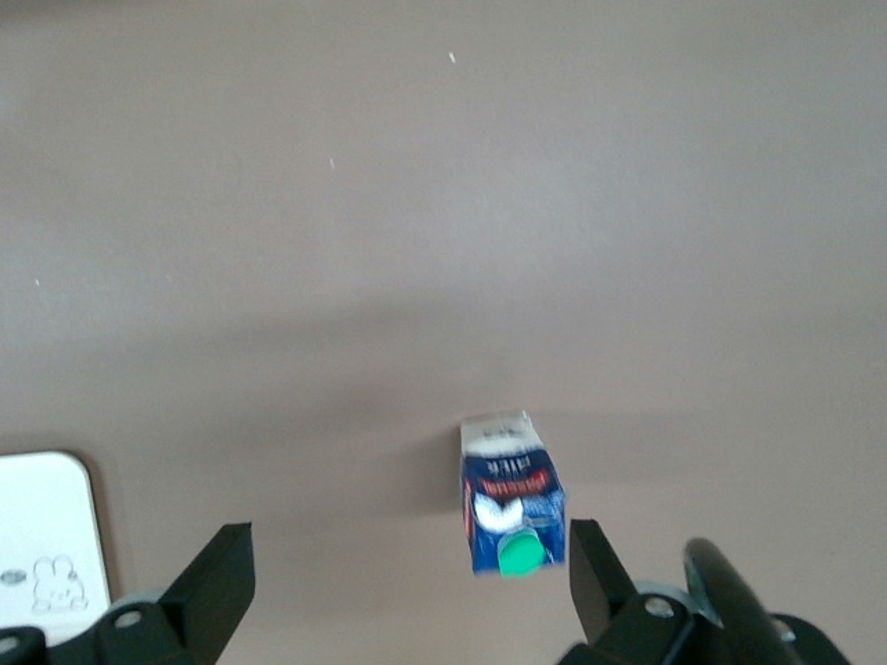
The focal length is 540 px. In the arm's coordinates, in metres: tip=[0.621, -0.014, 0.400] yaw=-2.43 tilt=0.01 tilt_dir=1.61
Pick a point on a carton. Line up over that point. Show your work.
Carton: at (509, 492)
Going straight down, the gripper lands at: (434, 345)
Offset right in the picture ≈ 0.056 m
Offset up in the picture ≈ -0.084 m
Picture right, in the arm's axes = (cos(yaw), sin(yaw)) = (cos(-2.43), sin(-2.43)) = (-0.757, -0.653)
Picture up, in the arm's axes = (-sin(yaw), cos(yaw)) = (0.653, -0.757)
Move = offset right × picture right + offset up × picture up = 0.056 × (-0.757, -0.653) + (-0.084) × (0.653, -0.757) = (-0.097, 0.027) m
Goal = tip + move = (0.621, -0.014) + (-0.097, 0.027) = (0.524, 0.013) m
Distance to move = √((-0.097)² + 0.027²) = 0.101 m
Lined up to begin with (within 0.02 m)? 0.101 ≥ 0.02, so no
